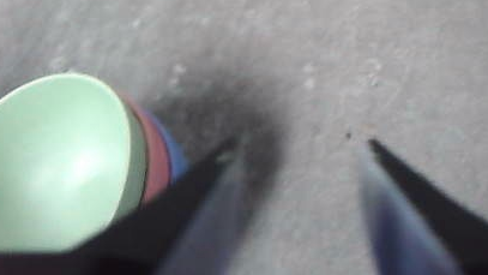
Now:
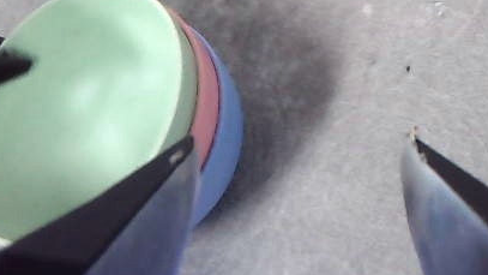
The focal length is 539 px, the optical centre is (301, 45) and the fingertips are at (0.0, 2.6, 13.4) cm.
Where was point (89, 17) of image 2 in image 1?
[45, 107]
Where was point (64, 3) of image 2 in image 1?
[21, 96]
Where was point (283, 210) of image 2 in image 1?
out of view
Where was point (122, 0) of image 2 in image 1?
[75, 88]
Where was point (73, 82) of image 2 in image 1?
[33, 171]
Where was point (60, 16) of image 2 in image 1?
[18, 108]
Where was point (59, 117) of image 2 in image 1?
[21, 204]
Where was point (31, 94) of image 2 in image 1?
out of view
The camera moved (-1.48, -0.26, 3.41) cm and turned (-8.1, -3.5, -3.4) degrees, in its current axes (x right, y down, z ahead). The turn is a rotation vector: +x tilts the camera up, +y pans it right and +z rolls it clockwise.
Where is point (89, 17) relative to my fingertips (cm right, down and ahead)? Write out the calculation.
Same point in image 1: (45, 107)
Lens distortion: small
Corrected for the turn = (45, 107) rotated by (8.1, 3.5, 3.4) degrees = (84, 16)
Disparity in x = 84 − 89 = -5 px, too small to triangulate
Depth by eye ≈ 32.4 cm
Right of the camera = (x − centre x) × depth / focal length = (89 − 301) × 32.4 / 539 = -12.7 cm
Down from the camera = (y − centre y) × depth / focal length = (17 − 45) × 32.4 / 539 = -1.7 cm
From the fingertips = (right, down, depth) − fingertips = (-12.7, -1.7, 32.4) − (0.0, 2.6, 13.4) = (-12.7, -4.3, 19.0) cm
If I closed now, would that point be between the fingertips? no
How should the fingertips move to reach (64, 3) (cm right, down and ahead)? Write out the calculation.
Same point in image 1: (21, 96)
Lens distortion: small
Corrected for the turn = (21, 96) rotated by (8.1, 3.5, 3.4) degrees = (62, 4)
Disparity in x = 62 − 64 = -2 px, too small to triangulate
Depth by eye ≈ 31.5 cm
Right of the camera ≈ -13.7 cm
Down from the camera ≈ -2.4 cm
From the fingertips = (right, down, depth) − fingertips = (-13.7, -2.4, 31.5) − (0.0, 2.6, 13.4) = (-13.7, -5.0, 18.1) cm
If I closed now, would that point be between the fingertips? no
